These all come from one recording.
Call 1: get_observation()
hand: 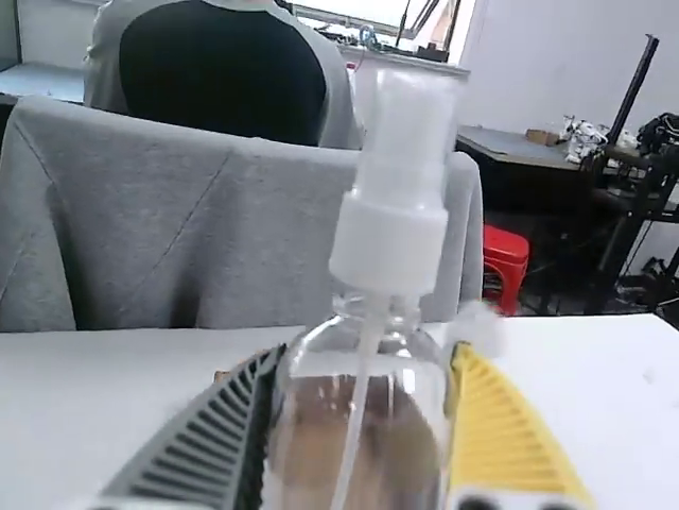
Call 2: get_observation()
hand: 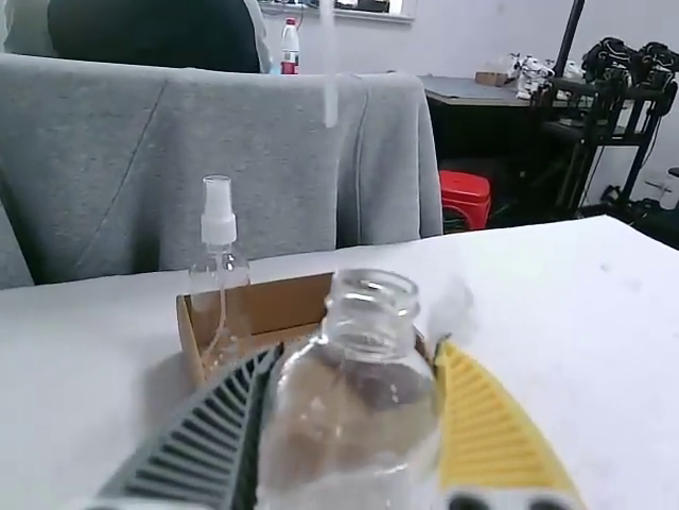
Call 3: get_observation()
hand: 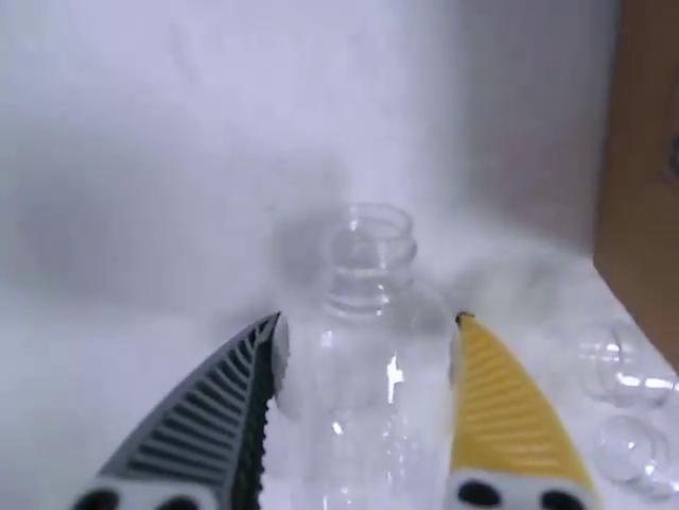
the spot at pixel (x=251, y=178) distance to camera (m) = 0.10
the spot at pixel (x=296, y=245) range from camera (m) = 0.11
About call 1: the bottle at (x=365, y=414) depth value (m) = 0.10
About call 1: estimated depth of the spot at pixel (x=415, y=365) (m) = 0.10
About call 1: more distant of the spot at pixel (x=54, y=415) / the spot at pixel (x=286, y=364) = spot at pixel (x=54, y=415)
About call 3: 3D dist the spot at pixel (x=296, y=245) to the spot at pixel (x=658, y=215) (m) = 0.07
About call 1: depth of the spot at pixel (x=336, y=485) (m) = 0.10
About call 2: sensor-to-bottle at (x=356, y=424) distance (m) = 0.10
